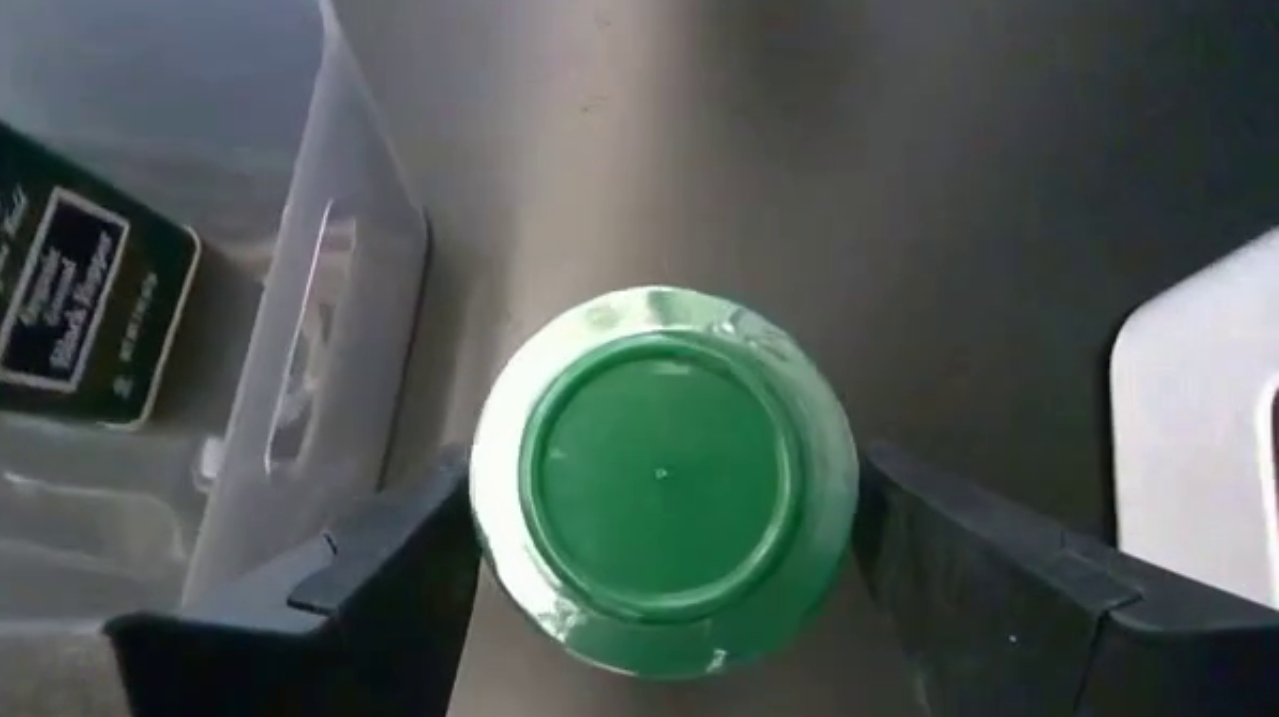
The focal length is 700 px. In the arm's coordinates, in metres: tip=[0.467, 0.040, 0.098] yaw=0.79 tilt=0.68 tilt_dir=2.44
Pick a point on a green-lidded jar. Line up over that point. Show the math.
Green-lidded jar: at (656, 469)
Going straight down, the gripper lands at: (663, 478)
Error right in the image ≈ -0.001 m
Error up in the image ≈ -0.004 m
Image right, in the arm's axes = (cos(yaw), sin(yaw)) = (cos(0.79), sin(0.79)) = (0.704, 0.710)
Image up, in the arm's axes = (-sin(yaw), cos(yaw)) = (-0.710, 0.704)
Move = error right × image right + error up × image up = -0.001 × (0.704, 0.710) + (-0.004) × (-0.710, 0.704) = (0.002, -0.004) m
New position = tip + move = (0.467, 0.040) + (0.002, -0.004) = (0.469, 0.036) m
Distance to move = √(0.002² + (-0.004)²) = 0.004 m
Lined up before the move (within 0.02 m)? 0.004 < 0.02, so yes
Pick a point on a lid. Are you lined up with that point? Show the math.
Lid: at (491, 527)
Going straight down, the gripper lands at: (663, 478)
Error right in the image ≈ -0.021 m
Error up in the image ≈ -0.010 m
Image right, in the arm's axes = (cos(yaw), sin(yaw)) = (cos(0.79), sin(0.79)) = (0.704, 0.710)
Image up, in the arm's axes = (-sin(yaw), cos(yaw)) = (-0.710, 0.704)
Move = error right × image right + error up × image up = -0.021 × (0.704, 0.710) + (-0.010) × (-0.710, 0.704) = (-0.008, -0.022) m
New position = tip + move = (0.467, 0.040) + (-0.008, -0.022) = (0.459, 0.018) m
Distance to move = √((-0.008)² + (-0.022)²) = 0.023 m
Lined up (within 0.02 m)? 0.023 ≥ 0.02, so no
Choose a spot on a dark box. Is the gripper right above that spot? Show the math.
Dark box: at (37, 287)
Going straight down, the gripper lands at: (663, 478)
Error right in the image ≈ -0.133 m
Error up in the image ≈ 0.046 m
Image right, in the arm's axes = (cos(yaw), sin(yaw)) = (cos(0.79), sin(0.79)) = (0.704, 0.710)
Image up, in the arm's axes = (-sin(yaw), cos(yaw)) = (-0.710, 0.704)
Move = error right × image right + error up × image up = -0.133 × (0.704, 0.710) + 0.046 × (-0.710, 0.704) = (-0.126, -0.062) m
New position = tip + move = (0.467, 0.040) + (-0.126, -0.062) = (0.341, -0.022) m
Distance to move = √((-0.126)² + (-0.062)²) = 0.140 m
Lined up (within 0.02 m)? 0.140 ≥ 0.02, so no
